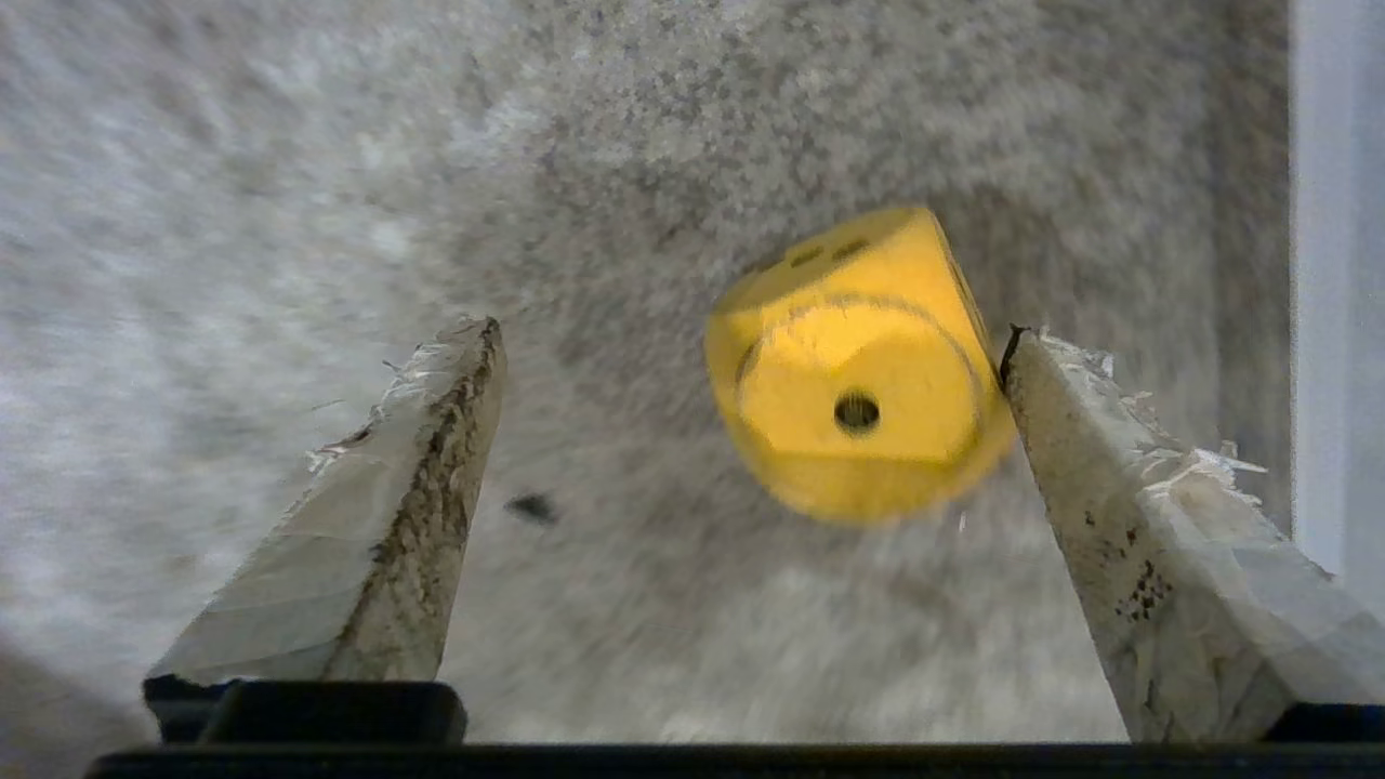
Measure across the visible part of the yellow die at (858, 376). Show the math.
Actual span ≈ 4.9 cm
Endpoints: (728, 431), (982, 325)
Apparent span = √((982 - 728)² + (431 - 325)²) = 275 px
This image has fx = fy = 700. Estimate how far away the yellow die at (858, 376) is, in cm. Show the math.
Depth = focal length × actual span / apparent span = 700 × 4.9 / 275 = 12.5 cm
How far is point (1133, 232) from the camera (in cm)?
15.7
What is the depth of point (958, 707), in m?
0.218
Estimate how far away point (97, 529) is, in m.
0.282
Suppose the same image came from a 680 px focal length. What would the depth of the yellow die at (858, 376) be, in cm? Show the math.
Depth = focal length × actual span / apparent span = 680 × 4.9 / 275 = 12.1 cm
